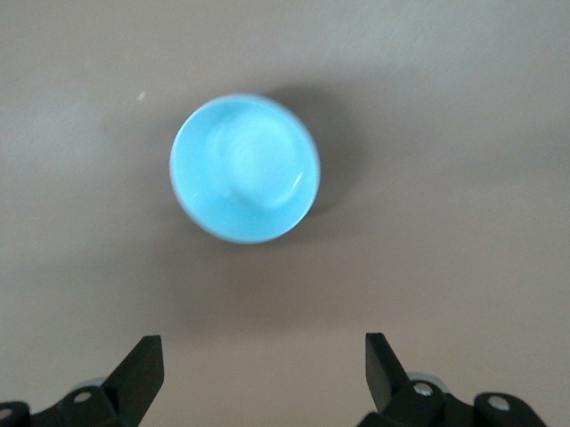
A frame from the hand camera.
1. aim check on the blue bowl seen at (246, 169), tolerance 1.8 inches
no
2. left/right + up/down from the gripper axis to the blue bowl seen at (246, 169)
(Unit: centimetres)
Shift 2.6 centimetres to the left and 8.3 centimetres up.
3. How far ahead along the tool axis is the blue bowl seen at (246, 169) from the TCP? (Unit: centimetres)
16.7 centimetres along the approach axis.
